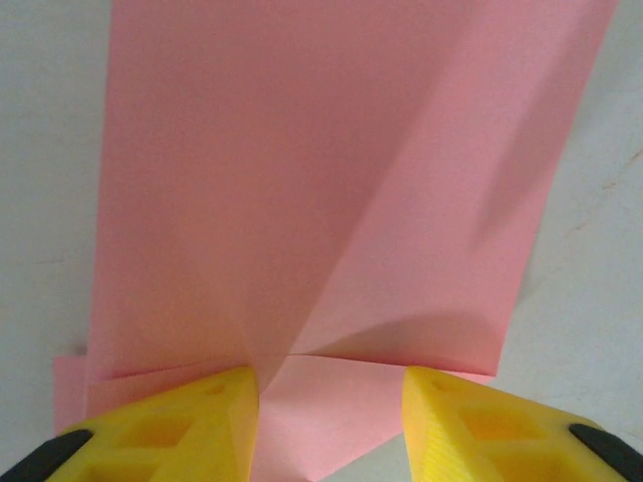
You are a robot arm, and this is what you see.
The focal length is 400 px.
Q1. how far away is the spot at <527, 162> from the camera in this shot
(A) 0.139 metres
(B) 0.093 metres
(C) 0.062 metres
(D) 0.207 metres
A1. B

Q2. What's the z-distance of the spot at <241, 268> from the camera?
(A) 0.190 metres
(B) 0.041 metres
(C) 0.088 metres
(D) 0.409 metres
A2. C

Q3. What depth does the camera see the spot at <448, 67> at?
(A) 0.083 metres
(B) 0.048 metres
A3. A

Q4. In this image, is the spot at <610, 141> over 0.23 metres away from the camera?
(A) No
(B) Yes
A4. A

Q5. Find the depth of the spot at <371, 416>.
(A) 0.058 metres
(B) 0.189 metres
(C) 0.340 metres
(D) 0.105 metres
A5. D

